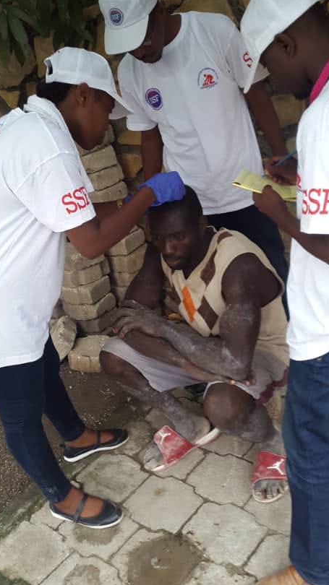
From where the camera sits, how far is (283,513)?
2.09 meters

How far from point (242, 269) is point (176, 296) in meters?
0.42

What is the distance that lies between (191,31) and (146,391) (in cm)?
139

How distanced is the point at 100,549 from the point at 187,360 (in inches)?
28.7

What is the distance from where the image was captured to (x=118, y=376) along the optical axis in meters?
2.41

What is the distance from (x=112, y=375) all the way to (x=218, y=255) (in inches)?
27.3

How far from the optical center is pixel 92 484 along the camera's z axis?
2364 mm

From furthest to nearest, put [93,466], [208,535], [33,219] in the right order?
[93,466] > [208,535] > [33,219]

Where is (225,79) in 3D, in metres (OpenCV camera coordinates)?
(0.22, -0.78, 2.13)

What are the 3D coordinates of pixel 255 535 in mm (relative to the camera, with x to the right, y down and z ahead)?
(307, 820, 2023)

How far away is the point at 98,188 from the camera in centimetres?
311

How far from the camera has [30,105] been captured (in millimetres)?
1649

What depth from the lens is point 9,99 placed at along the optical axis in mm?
3324

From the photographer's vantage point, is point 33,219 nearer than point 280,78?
No

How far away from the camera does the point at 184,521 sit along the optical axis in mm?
2123

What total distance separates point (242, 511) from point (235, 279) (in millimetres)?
828

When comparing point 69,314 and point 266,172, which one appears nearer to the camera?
point 266,172

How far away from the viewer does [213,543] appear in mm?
2023

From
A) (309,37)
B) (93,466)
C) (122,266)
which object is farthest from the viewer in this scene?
(122,266)

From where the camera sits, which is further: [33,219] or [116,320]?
[116,320]

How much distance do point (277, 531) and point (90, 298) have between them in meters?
1.67

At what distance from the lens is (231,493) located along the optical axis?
7.23 feet

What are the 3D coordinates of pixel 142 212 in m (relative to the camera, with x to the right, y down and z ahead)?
(-0.07, -0.25, 1.84)
